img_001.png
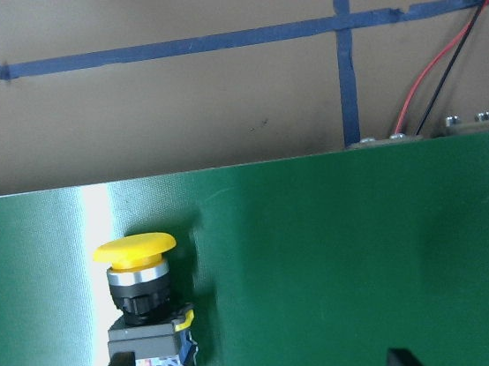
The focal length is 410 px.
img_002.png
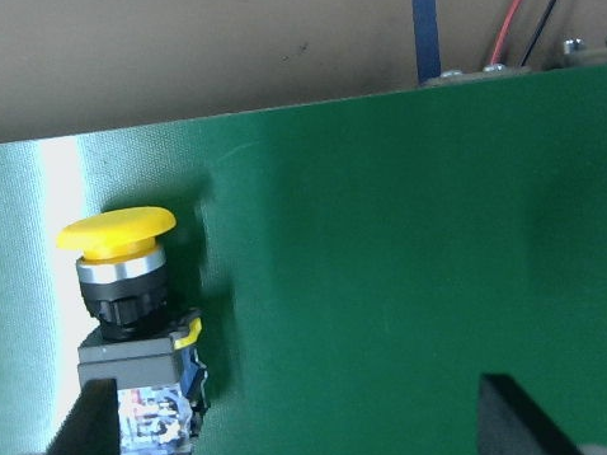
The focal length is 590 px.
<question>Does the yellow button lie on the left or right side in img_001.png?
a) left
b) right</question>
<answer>a</answer>
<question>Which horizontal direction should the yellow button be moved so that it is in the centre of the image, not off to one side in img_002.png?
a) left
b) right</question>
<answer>b</answer>
